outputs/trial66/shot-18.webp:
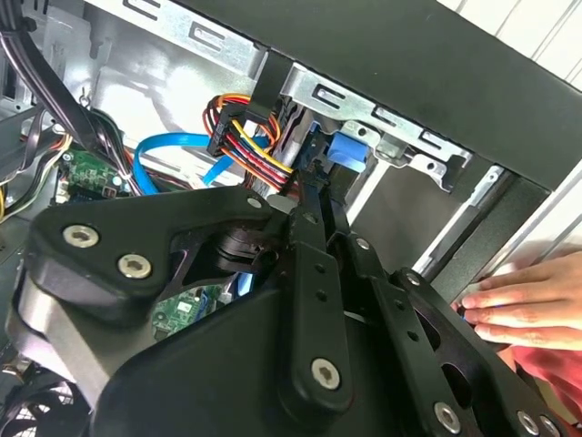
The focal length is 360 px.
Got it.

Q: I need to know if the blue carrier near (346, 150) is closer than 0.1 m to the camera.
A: nope
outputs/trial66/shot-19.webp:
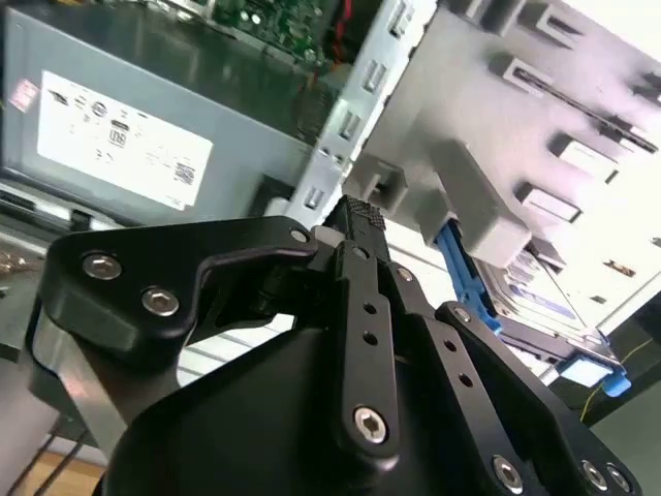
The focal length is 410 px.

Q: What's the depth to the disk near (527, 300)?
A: The depth is 0.277 m.
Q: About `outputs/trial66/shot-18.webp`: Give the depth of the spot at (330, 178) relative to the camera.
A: Estimated at 0.166 m.
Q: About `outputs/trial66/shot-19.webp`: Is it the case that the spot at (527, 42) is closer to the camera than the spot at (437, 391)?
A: nope
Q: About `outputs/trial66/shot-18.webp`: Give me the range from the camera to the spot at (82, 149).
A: Its depth is about 0.300 m.
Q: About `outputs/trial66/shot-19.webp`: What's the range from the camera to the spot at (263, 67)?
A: The depth is 0.271 m.
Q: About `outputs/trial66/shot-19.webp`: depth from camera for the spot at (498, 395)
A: Somewhere near 0.099 m.
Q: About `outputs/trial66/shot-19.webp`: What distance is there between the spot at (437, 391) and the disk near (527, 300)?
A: 0.225 m
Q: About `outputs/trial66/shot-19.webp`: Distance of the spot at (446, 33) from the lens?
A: Roughly 0.299 m.
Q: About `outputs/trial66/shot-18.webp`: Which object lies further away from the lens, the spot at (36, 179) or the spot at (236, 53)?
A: The spot at (36, 179) is the farther one.
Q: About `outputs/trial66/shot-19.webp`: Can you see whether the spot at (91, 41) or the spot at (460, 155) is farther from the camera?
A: The spot at (460, 155), it's more distant.
